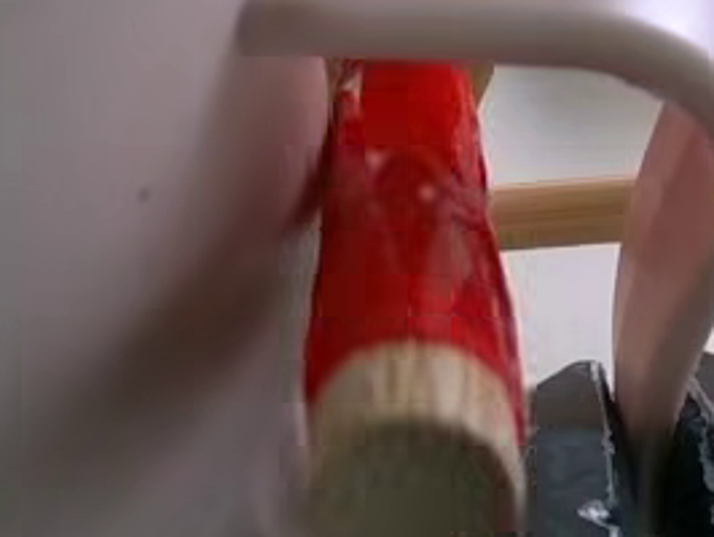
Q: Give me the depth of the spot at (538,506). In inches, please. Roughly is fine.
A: I'd estimate 3 in.
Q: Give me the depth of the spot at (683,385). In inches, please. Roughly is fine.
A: I'd estimate 3 in.
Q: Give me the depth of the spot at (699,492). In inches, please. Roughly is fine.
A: I'd estimate 3 in.
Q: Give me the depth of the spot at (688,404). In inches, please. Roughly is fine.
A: I'd estimate 3 in.
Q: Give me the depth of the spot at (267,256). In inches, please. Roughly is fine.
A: I'd estimate 3 in.
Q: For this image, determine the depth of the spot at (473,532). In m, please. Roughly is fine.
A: 0.06 m.
